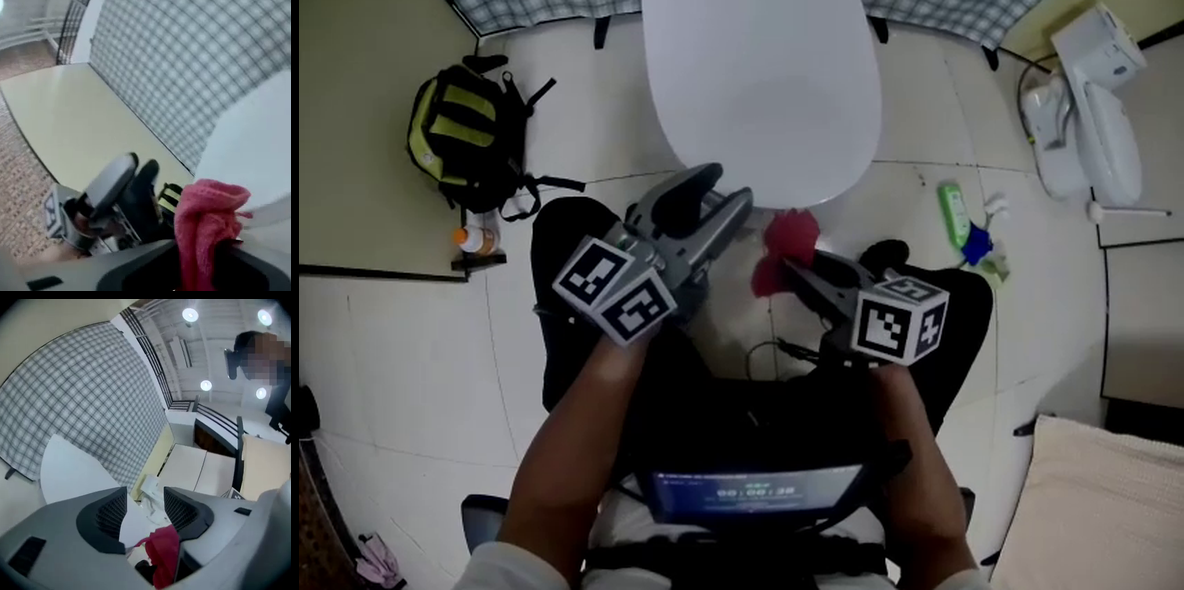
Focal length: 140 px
Q: Which of these two is further from the camera: the spot at (191,60), the spot at (90,249)?
A: The spot at (191,60) is deeper.
Q: Which of these two is further from the camera: the spot at (105,78), the spot at (118,260)?
A: The spot at (105,78) is deeper.
Q: Which of these two is further from the camera: the spot at (264,63), the spot at (178,126)?
A: The spot at (178,126) is deeper.
